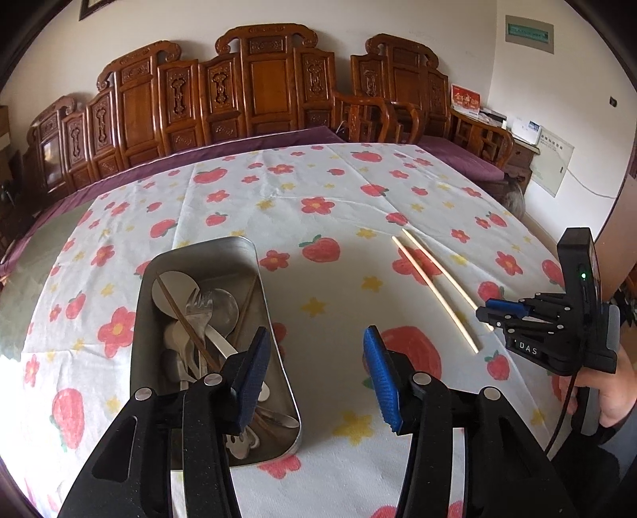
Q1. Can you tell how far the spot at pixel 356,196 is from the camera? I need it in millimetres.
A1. 411

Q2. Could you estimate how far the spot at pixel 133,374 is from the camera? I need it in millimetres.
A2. 134

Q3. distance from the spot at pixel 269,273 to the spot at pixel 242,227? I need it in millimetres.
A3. 105

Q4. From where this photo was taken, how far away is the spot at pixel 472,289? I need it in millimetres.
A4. 270

